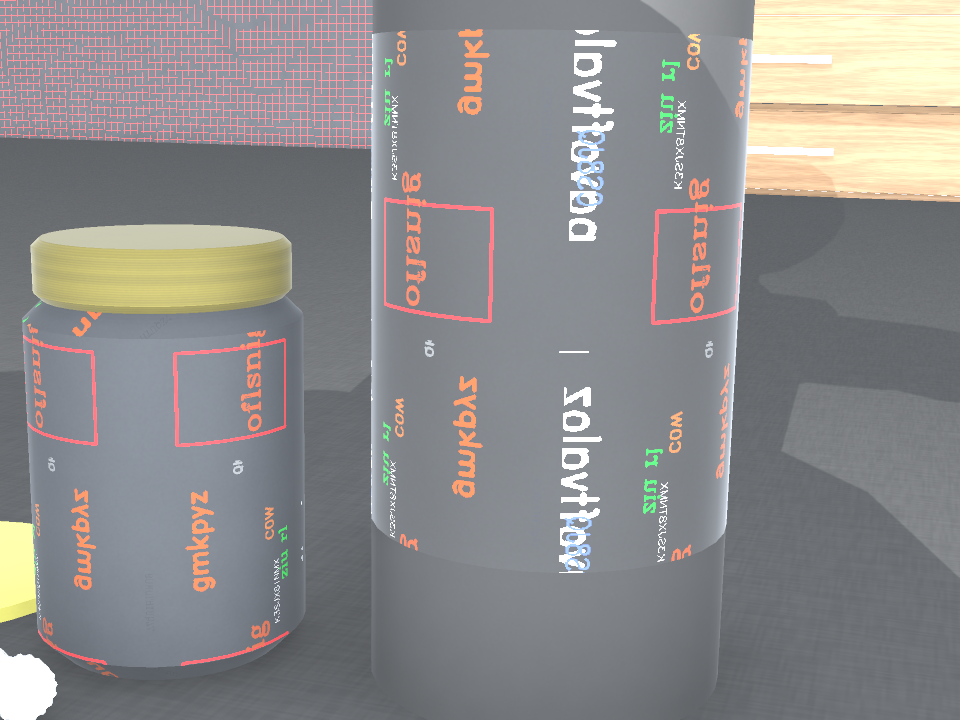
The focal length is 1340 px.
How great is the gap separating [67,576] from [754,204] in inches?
64.23

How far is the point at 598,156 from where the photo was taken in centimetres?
27.5

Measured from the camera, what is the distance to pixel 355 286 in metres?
1.002

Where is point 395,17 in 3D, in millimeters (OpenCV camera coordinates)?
(-18, -74, 289)

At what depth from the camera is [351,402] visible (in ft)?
2.054

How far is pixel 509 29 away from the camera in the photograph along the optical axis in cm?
27.2

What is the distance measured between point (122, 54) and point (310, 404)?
129.44 inches

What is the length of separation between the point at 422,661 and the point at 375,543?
0.032 metres

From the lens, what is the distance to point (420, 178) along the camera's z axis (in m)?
0.288

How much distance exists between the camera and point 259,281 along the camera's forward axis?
32.0 centimetres

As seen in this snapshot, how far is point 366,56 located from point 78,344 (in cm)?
323.8

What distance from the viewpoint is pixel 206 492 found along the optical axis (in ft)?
1.038

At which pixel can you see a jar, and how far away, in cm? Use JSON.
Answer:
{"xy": [165, 447], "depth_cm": 31.1}

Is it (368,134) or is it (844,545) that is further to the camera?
(368,134)

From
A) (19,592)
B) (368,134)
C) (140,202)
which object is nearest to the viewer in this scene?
(19,592)

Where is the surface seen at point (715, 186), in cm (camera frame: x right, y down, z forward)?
(5.1, -3.8, 29.0)

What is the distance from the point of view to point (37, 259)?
1.043 feet

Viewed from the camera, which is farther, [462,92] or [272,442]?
[272,442]
